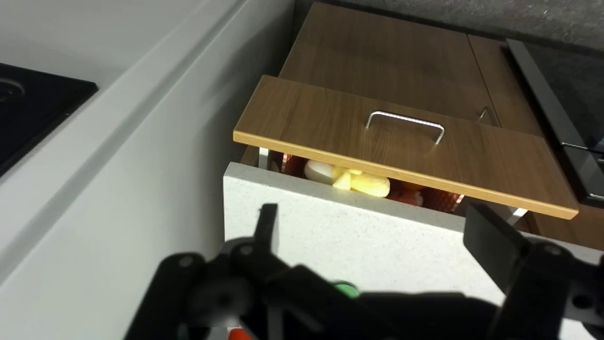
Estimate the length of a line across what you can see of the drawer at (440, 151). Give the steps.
Actual span ~ 44.9 cm
Edge pixels: (247, 106), (564, 181)
Apparent span = sqrt((564 - 247)**2 + (181 - 106)**2) = 326 px
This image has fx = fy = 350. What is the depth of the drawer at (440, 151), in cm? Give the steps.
Depth = focal length * actual span / apparent span = 350 * 44.9 / 326 = 48.2 cm
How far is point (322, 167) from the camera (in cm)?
49.8
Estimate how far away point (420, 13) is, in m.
1.065
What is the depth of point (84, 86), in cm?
30.1
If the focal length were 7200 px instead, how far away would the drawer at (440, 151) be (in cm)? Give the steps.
Depth = focal length * actual span / apparent span = 7200 * 44.9 / 326 = 991.7 cm
